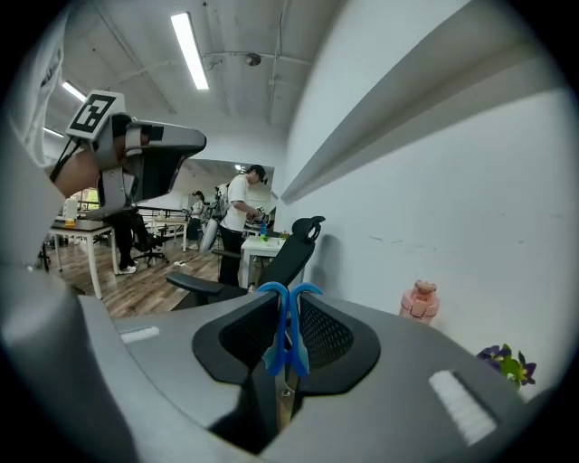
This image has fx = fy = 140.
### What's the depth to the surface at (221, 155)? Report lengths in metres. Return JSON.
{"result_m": 2.37}

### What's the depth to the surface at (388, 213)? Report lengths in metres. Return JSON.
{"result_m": 0.43}

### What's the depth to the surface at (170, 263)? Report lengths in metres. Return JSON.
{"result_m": 1.97}

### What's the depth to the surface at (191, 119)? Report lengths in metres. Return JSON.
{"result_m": 2.15}

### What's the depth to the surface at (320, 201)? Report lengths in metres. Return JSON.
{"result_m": 1.04}

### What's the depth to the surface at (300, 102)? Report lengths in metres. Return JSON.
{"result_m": 1.47}

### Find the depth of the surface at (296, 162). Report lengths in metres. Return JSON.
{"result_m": 1.36}

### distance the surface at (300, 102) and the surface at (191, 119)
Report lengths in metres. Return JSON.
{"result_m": 2.54}

